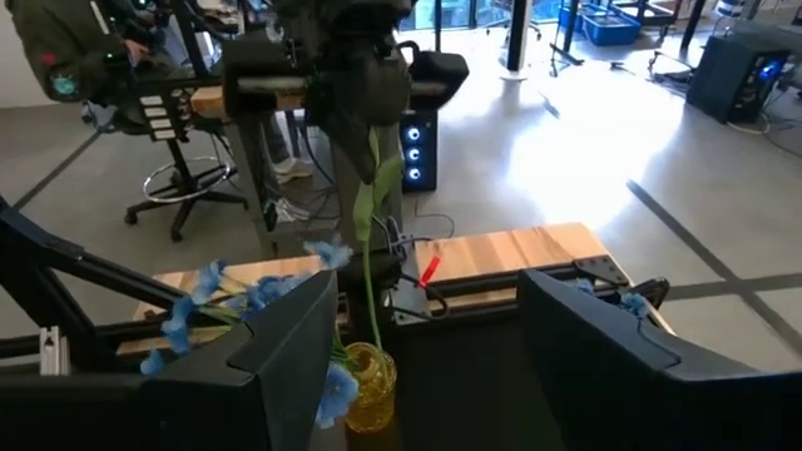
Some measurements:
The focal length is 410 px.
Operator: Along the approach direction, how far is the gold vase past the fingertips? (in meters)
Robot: 0.239 metres
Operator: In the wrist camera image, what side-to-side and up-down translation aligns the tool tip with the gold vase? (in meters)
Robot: left by 0.043 metres; down by 0.296 metres
